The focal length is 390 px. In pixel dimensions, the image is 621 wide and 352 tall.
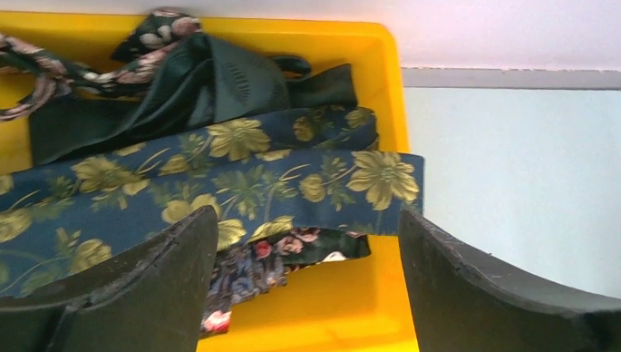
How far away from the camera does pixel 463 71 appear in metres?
0.392

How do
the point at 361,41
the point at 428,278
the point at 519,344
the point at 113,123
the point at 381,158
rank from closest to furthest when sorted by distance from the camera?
the point at 519,344
the point at 428,278
the point at 381,158
the point at 113,123
the point at 361,41

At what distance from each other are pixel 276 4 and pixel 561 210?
0.335 metres

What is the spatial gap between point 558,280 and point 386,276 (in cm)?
18.5

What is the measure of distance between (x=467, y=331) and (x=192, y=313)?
0.078 m

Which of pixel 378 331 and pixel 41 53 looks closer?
pixel 41 53

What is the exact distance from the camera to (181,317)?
4.26 inches

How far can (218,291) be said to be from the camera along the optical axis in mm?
239

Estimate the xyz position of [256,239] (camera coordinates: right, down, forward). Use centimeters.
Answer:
(-3.7, 4.2, 26.2)

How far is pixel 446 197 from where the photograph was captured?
1.188ft

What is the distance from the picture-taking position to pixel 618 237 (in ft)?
1.294

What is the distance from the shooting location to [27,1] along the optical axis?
24.3 cm

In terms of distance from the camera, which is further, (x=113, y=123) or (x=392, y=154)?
(x=113, y=123)

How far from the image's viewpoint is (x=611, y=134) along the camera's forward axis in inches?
16.33

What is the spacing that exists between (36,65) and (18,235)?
11.2 centimetres

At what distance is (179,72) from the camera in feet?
0.857

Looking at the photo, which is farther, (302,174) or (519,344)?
(302,174)

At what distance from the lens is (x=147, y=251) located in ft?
0.323

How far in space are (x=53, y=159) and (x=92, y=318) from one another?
23.7 centimetres

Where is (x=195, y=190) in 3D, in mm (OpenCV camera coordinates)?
(-74, 10, 250)

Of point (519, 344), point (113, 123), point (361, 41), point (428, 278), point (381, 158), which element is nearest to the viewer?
point (519, 344)

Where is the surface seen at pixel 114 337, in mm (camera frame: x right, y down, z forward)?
(-36, 30, 72)

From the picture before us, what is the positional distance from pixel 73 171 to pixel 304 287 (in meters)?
0.190
